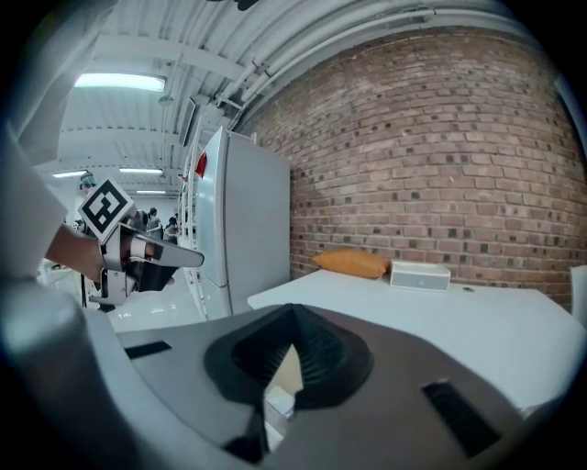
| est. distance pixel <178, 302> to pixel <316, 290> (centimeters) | 211.9 |
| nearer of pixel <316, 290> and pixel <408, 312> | pixel <408, 312> |
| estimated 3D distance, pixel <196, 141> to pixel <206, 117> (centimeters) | 115.0 |
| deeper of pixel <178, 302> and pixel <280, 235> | pixel <178, 302> |
